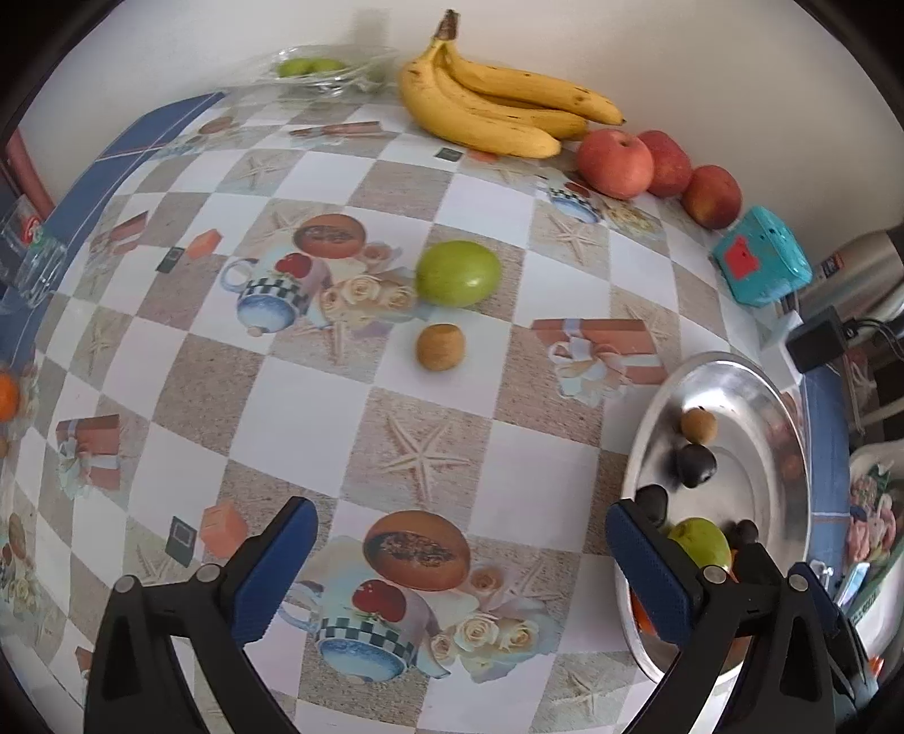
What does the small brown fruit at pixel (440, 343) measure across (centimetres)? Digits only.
2.5
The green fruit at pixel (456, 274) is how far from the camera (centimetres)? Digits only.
17.3
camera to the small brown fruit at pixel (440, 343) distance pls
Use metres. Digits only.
0.170
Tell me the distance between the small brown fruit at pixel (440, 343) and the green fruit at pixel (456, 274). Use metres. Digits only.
0.038
